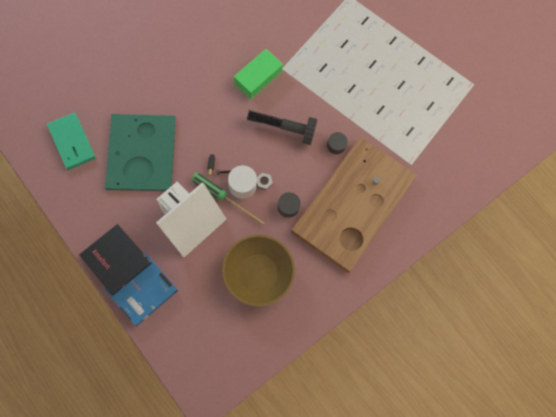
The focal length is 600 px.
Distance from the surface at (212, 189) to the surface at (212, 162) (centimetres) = 5.4
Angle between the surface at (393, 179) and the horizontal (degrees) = 0
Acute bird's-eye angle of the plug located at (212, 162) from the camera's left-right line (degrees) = 84
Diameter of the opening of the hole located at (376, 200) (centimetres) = 2.5
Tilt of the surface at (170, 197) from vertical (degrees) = 90
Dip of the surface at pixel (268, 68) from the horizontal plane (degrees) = 0
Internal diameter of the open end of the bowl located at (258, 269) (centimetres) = 11.0
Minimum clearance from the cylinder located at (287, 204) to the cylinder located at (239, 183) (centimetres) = 4.5
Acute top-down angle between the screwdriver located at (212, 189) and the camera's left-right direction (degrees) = 35
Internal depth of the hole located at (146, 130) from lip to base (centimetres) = 0.6
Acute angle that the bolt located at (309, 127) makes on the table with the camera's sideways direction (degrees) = 15
